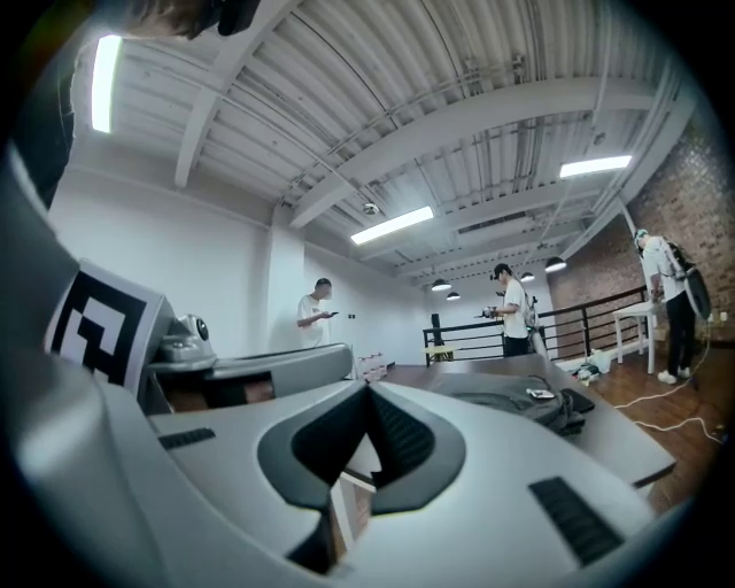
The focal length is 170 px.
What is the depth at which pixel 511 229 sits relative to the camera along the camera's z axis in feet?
9.241

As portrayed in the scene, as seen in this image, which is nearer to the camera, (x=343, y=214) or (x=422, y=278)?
(x=343, y=214)

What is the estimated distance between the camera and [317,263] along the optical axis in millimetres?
3023

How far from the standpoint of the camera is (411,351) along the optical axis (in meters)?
5.296

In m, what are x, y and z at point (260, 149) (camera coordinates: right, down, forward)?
(-1.220, -1.621, 1.431)

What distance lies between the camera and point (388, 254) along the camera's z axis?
4.633 metres

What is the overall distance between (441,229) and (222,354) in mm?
3904

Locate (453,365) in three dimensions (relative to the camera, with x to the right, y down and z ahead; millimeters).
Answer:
(675, 580, 1225)

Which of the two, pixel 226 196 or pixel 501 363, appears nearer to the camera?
pixel 501 363

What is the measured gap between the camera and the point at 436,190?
2342 millimetres

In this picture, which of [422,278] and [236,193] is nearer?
[236,193]

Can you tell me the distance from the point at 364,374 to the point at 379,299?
1901 millimetres

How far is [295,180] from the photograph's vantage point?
6.407 feet

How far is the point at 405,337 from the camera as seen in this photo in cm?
517.2

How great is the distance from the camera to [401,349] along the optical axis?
190.25 inches

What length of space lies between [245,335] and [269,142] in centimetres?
229.5

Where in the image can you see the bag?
(505, 402)

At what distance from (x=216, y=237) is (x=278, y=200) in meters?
1.062
